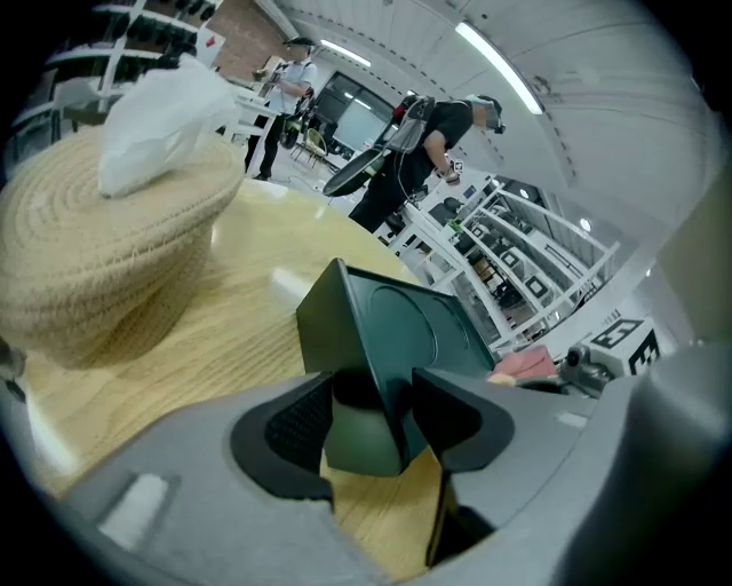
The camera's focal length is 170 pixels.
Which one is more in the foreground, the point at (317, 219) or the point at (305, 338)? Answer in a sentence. Pretty sure it's the point at (305, 338).
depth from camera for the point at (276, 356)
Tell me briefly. About 133 mm from the camera.
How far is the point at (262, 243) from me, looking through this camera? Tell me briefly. About 193 mm from the camera.
